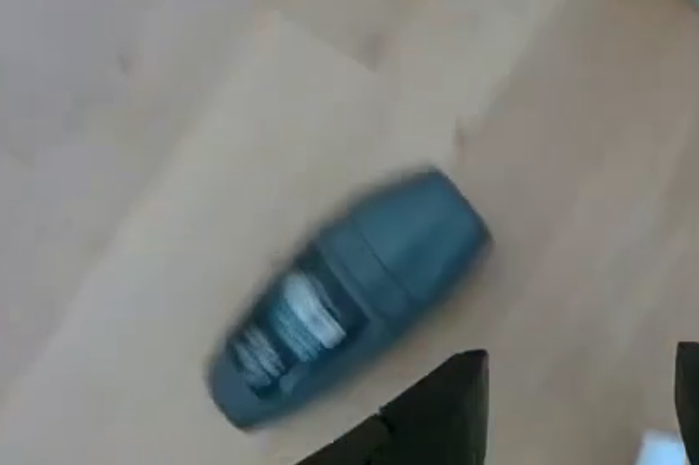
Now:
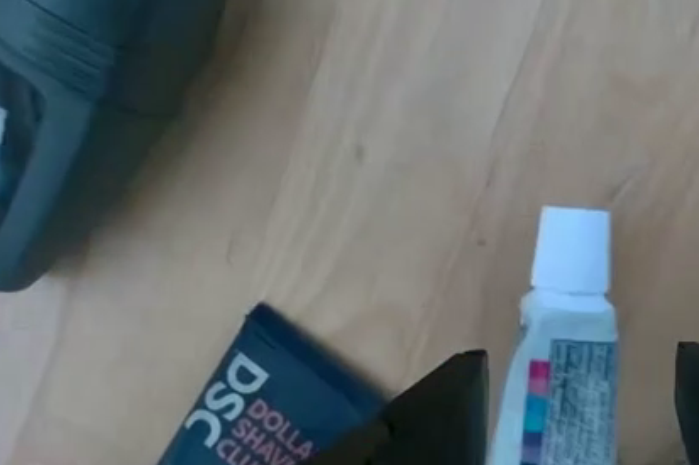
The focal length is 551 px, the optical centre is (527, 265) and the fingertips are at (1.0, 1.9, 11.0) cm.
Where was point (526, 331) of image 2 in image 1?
out of view
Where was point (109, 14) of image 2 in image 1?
[413, 273]
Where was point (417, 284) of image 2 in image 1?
out of view
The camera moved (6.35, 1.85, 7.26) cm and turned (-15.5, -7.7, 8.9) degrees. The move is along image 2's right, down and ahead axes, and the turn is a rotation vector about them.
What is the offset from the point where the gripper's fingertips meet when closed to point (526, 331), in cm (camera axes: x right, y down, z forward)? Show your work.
In image 1: out of view, so can't triangulate
Estimated depth ~ 11.8 cm
Right of the camera = (x - centre x) * depth / focal length = (526 - 527) * 11.8 / 551 = 0.0 cm
Down from the camera = (y - centre y) * depth / focal length = (331 - 265) * 11.8 / 551 = 1.4 cm
From the fingertips = (right, down, depth) - fingertips = (0.0, 1.4, 11.8) - (1.0, 1.9, 11.0) = (-1.0, -0.5, 0.8) cm
Between the fingers? maybe
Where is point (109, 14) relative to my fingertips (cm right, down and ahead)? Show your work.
In image 1: (413, 273)
Lens distortion: small
Without the rotation = (413, 273) rotated by (15.5, 7.7, -8.9) degrees = (477, 135)
Disparity in x = 477 - 109 = 368 px
Pixels from centre = 477 - 527 = -50 px
Depth = (focal length * move right - pixels from centre * move ahead) / disparity = (551 * 6.35 - (-50) * 7.26) / 368 = (3498.85 - (-363)) / 368 = 3861.85 / 368 = 10.5 cm
Right of the camera ~ -8.1 cm
Down from the camera ~ -4.9 cm
From the fingertips = (right, down, depth) - fingertips = (-8.1, -4.9, 10.5) - (1.0, 1.9, 11.0) = (-9.1, -6.8, -0.5) cm
Between the fingers? no
